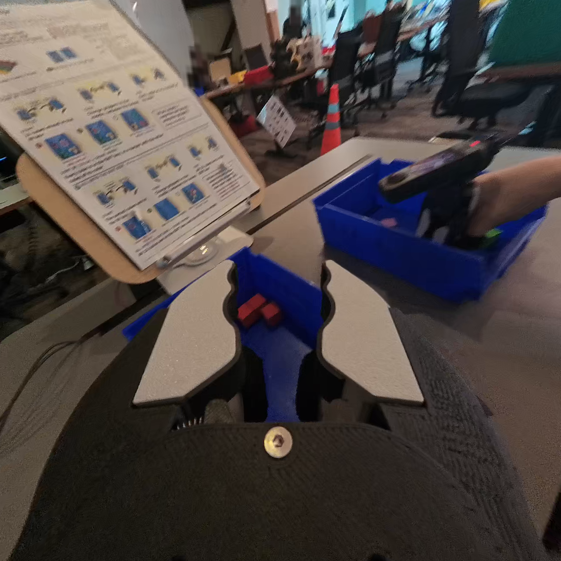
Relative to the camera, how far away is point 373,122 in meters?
3.151

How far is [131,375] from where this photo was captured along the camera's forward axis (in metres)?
0.067

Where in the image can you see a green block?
(491, 235)

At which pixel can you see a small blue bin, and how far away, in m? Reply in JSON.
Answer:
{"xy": [273, 279], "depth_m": 0.362}

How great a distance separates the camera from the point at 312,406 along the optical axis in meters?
0.287

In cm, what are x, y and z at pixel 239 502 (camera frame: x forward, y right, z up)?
(4.2, -0.7, -3.9)

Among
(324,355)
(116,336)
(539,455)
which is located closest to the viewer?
(324,355)

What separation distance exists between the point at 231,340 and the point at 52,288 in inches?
104.52

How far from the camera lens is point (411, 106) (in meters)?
3.258

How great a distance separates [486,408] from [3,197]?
2.755 meters

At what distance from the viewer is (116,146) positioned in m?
0.376

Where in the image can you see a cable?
(33,373)

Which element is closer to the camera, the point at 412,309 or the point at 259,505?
the point at 259,505

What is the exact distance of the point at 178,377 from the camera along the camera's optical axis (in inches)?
2.62

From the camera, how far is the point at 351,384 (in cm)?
6.5

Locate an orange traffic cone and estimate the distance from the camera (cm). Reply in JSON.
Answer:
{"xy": [332, 121], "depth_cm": 194.9}

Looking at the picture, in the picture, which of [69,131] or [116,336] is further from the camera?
[116,336]

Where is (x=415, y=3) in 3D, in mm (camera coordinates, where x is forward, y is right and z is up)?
(4394, 2512, 5164)

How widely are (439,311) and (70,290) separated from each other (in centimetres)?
250.7

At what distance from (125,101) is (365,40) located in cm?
435.9

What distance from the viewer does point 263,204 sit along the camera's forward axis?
68.3 centimetres

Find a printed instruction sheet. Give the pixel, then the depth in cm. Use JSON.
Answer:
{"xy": [115, 127], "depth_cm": 37.9}

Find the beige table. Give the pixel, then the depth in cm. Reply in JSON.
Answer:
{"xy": [291, 224], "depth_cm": 58.0}
